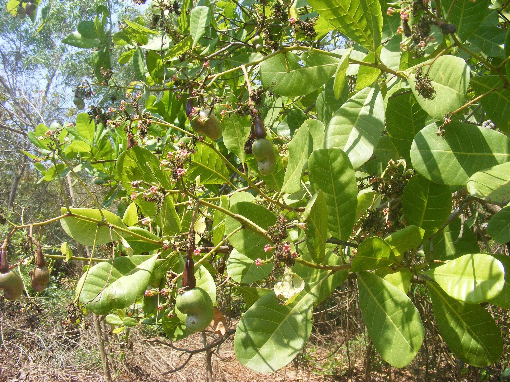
1. Tell me the distance from the camera to the cashew fruit at x=195, y=308.
[A] 182 millimetres
[B] 396 millimetres
[C] 38 millimetres
[D] 83 millimetres
[B] 396 millimetres
2. I want to know how far the green leaf at x=390, y=320 is from the camera.
[A] 417 millimetres
[B] 106 millimetres
[C] 54 millimetres
[D] 210 millimetres
[A] 417 millimetres
3. Depth to the surface at x=478, y=325, please.
[A] 148 millimetres
[B] 84 millimetres
[C] 258 millimetres
[D] 451 millimetres
[D] 451 millimetres
